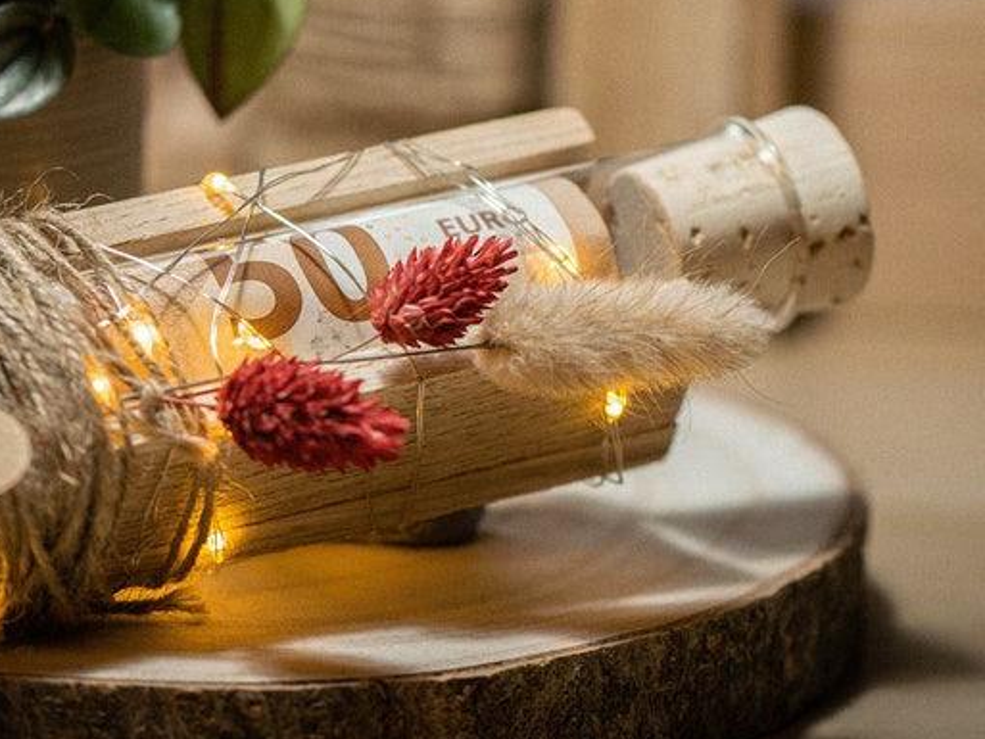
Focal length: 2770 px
Can you see whether the dried bunny tail grass or the green leaf at (240, 20) is farther from the camera? -> The green leaf
Can you see whether the dried red flower at (306, 417) or the cork stopper is farther from the camera? -> The cork stopper
Report the point-to-point distance between the dried bunny tail grass at (619, 334) and the dried red flower at (306, 417). In inches, please. -> 1.9 inches
Find out if the surface at (446, 553) is farther than 23 inches from the camera
(yes/no) -> No
What's the distance to the surface at (79, 125) from the camera position in inches? -> 18.6 inches
